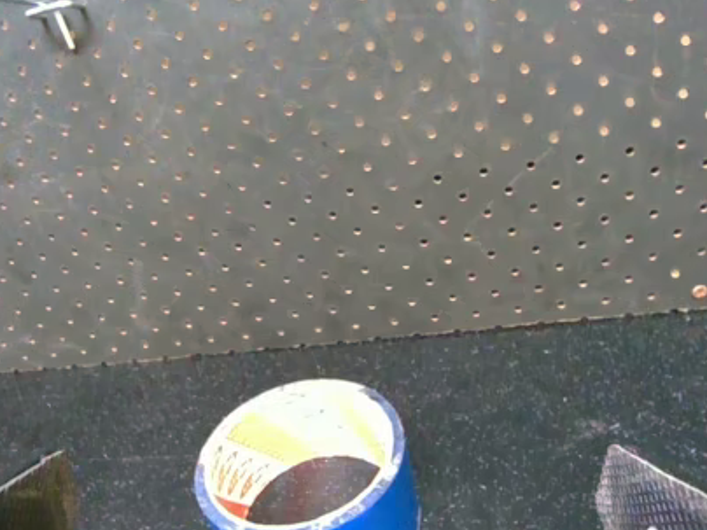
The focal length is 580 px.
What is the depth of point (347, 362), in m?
0.37
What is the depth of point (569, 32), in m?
0.28
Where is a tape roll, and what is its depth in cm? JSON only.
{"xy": [307, 494], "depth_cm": 28.1}
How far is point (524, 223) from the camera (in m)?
0.33
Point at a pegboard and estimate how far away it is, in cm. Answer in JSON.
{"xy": [450, 146], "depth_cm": 31.8}
